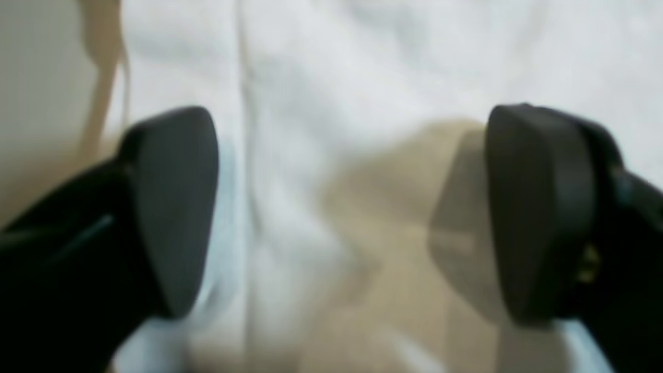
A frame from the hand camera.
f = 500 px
Question: How much distance lies between the surface at (539, 243) and the surface at (368, 366), point to point? Roughly is fine.
Answer: 0.06 m

Question: Need depth of the surface at (368, 366) from the camera. Roughly is fine.
Answer: 0.12 m

Question: Estimate how far from the lens the surface at (58, 99) is. Roughly is fine.
Answer: 0.14 m

Question: What depth does the camera see the surface at (554, 350) at? Roughly is fine.
Answer: 0.11 m

Question: How far away does the surface at (607, 47) sit from the point where this was shot? Roughly is fine.
Answer: 0.13 m

Question: depth of the surface at (539, 243)
Roughly is fine.
Answer: 0.08 m

Question: If I'm looking through this camera, how far away is the surface at (652, 101)? Roughly is fine.
Answer: 0.12 m

Question: Find the real distance, not the image one, between the surface at (652, 101) and the surface at (290, 225). Roughly is fine.
Answer: 0.10 m

